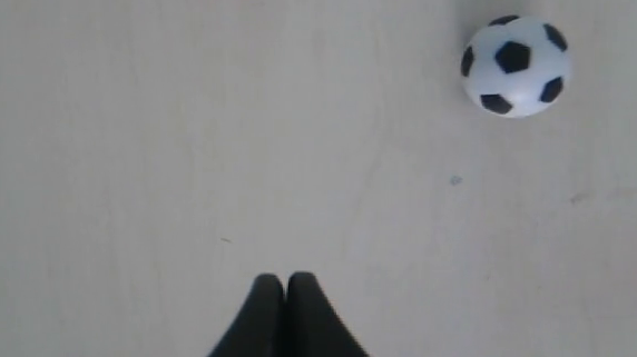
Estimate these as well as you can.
I need the offset from my fingertips to the soccer ball at pixel (516, 67) along my own left/right, up/down and forward/back axes. Round it. -> 7 centimetres to the right, then 4 centimetres up, then 8 centimetres forward
